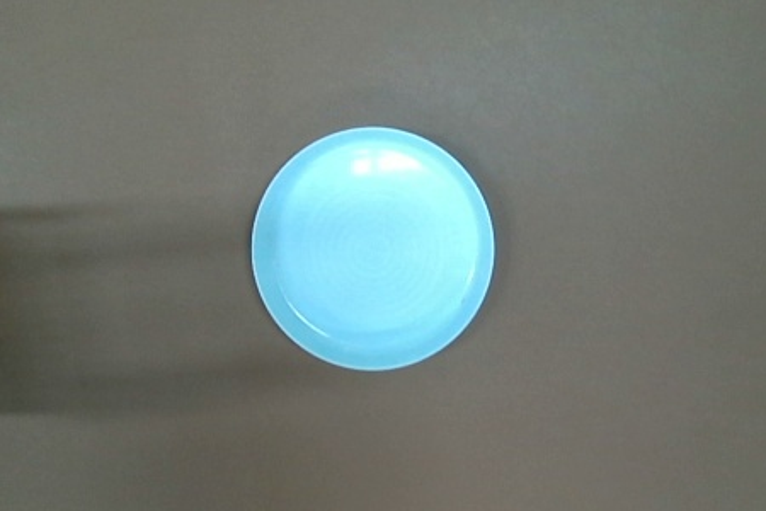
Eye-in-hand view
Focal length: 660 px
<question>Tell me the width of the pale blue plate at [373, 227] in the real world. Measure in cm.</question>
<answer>Approx. 18.7 centimeters.</answer>
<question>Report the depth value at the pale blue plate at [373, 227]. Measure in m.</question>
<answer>Approx. 0.514 meters.</answer>
